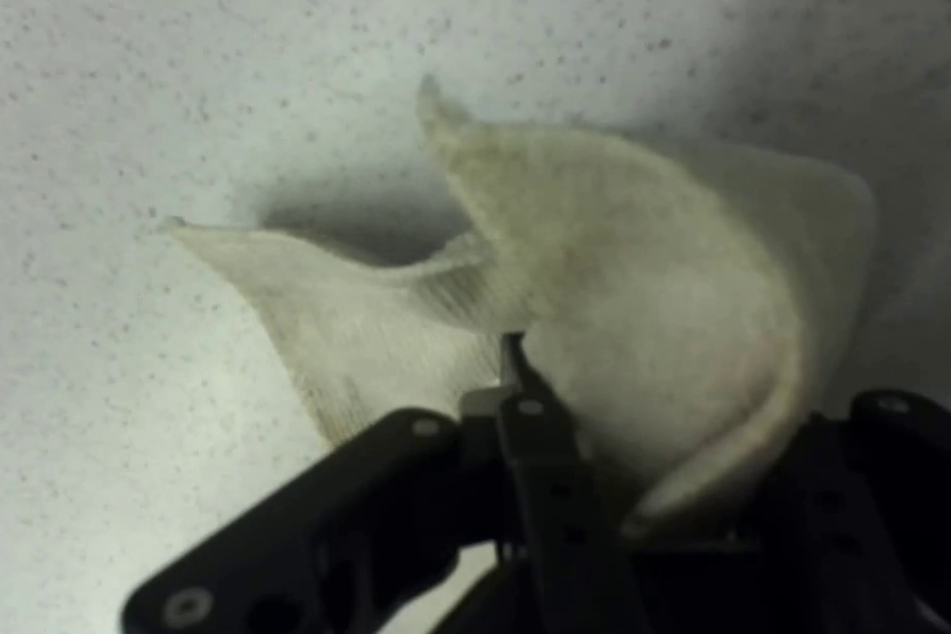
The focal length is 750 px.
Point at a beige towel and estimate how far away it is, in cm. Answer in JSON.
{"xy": [664, 253], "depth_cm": 13.4}
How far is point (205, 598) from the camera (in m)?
0.09
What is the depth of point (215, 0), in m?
0.18
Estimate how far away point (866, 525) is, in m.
0.09
